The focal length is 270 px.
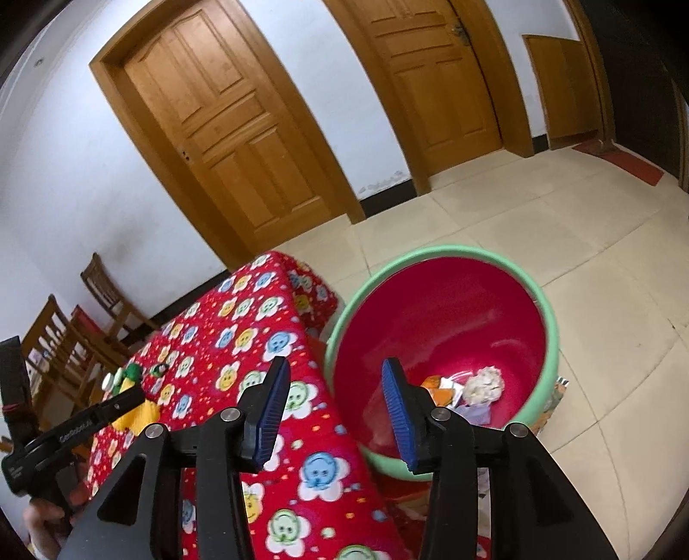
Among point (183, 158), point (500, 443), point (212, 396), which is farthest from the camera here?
point (183, 158)

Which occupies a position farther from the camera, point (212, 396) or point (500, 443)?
point (212, 396)

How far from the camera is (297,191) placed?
1.62 metres

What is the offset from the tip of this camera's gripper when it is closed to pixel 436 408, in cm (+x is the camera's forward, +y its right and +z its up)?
(-5.2, 3.1, -0.1)

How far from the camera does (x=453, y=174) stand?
1516 millimetres

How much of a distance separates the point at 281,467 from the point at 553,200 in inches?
59.41

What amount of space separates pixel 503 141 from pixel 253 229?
1.97 meters

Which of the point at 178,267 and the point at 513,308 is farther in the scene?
the point at 178,267

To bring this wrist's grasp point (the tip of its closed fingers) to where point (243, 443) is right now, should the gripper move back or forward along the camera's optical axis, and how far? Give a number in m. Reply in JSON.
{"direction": "back", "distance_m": 0.063}

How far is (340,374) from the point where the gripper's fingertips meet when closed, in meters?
0.17

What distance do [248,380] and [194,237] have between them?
5.283 feet

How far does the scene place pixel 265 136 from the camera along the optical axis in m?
1.37

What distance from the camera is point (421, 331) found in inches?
14.15

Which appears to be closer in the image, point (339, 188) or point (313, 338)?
point (313, 338)

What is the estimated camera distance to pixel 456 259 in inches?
10.97

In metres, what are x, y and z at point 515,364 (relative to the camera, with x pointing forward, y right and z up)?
(0.313, 0.256, -0.102)

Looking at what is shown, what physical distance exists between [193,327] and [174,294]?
1.75m

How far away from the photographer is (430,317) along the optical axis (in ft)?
1.14

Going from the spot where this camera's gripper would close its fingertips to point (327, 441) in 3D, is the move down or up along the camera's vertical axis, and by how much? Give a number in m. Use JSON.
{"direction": "down", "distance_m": 0.068}

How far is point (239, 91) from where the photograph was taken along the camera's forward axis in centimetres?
115.1

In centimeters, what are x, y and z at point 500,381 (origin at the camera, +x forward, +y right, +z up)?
(33.7, 24.7, -13.3)

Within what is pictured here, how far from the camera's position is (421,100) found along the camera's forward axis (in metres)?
1.28

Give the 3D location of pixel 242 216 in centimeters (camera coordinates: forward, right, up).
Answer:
(169.9, -66.5, 53.4)

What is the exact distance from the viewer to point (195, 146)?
1331 mm

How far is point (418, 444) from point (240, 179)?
178.9 cm

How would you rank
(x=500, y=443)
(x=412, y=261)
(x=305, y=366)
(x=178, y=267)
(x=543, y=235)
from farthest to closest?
(x=178, y=267)
(x=543, y=235)
(x=412, y=261)
(x=305, y=366)
(x=500, y=443)

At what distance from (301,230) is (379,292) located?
157.5 cm
